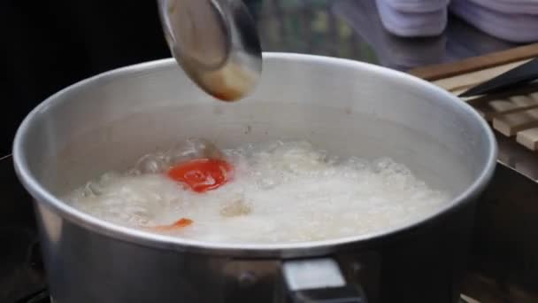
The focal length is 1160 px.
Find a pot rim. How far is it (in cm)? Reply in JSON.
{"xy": [242, 247], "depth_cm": 59.6}
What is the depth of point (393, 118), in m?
0.798
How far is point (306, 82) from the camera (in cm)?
81.9
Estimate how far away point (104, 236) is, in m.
0.620
